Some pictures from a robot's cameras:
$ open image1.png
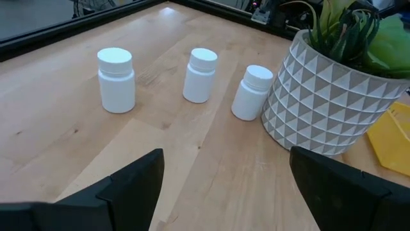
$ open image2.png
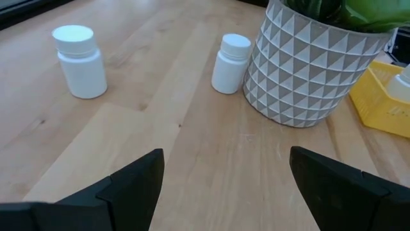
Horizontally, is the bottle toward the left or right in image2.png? left
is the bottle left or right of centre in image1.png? left
